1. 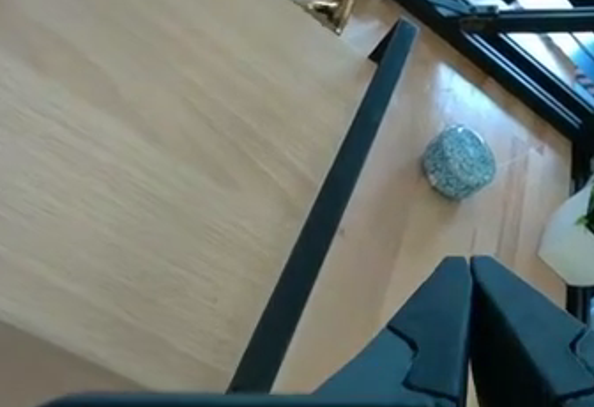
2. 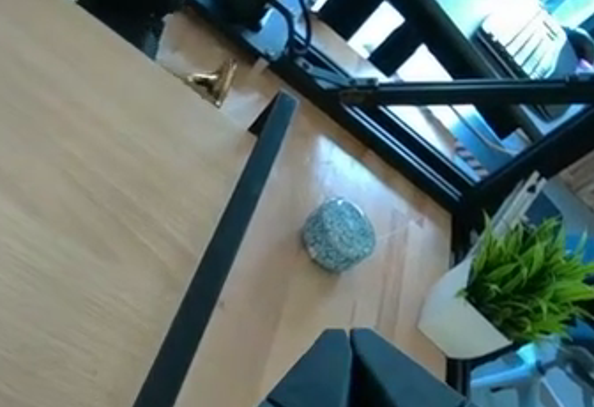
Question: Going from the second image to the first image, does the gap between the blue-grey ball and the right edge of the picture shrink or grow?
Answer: shrink

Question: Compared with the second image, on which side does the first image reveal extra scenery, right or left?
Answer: left

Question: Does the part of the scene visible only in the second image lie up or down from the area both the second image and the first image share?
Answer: up

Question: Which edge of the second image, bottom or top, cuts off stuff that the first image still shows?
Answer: bottom

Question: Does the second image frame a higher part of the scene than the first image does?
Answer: yes

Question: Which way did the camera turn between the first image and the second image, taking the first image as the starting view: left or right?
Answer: right

